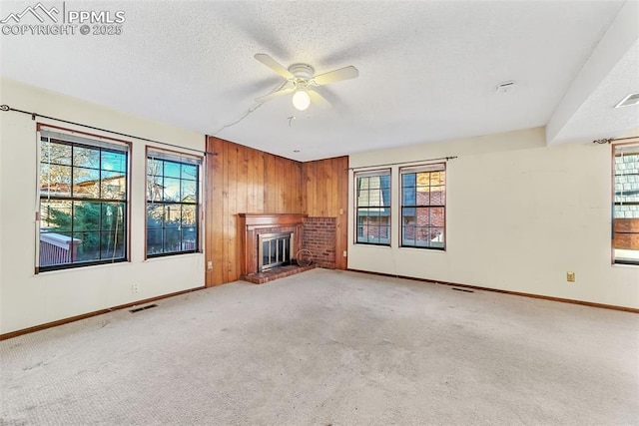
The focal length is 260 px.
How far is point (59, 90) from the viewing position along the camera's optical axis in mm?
2736

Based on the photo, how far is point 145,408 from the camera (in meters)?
1.61

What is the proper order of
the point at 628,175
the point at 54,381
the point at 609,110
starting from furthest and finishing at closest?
the point at 628,175 > the point at 609,110 > the point at 54,381

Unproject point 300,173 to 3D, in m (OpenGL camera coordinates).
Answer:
(-0.47, 0.96, -6.27)

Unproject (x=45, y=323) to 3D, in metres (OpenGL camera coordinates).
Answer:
(-2.87, -1.16, -2.72)

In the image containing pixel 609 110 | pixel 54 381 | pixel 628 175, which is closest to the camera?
pixel 54 381

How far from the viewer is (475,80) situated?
2496 millimetres

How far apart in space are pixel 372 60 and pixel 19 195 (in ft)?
11.9

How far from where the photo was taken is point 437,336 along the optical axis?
259cm

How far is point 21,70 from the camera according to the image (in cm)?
235

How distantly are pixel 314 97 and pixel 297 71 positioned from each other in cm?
40

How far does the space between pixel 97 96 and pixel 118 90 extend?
38cm

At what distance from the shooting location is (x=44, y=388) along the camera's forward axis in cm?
179

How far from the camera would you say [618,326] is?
2.84 metres

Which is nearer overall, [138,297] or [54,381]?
[54,381]

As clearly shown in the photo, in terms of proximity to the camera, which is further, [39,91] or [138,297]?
[138,297]

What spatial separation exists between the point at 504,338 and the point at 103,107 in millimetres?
5139

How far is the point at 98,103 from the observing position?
306 cm

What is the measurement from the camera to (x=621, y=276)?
334 cm

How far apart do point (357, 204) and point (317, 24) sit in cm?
409

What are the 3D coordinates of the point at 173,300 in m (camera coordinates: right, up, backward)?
(-2.03, -1.22, -3.61)

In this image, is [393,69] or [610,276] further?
[610,276]

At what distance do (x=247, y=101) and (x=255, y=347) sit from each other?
2.61m
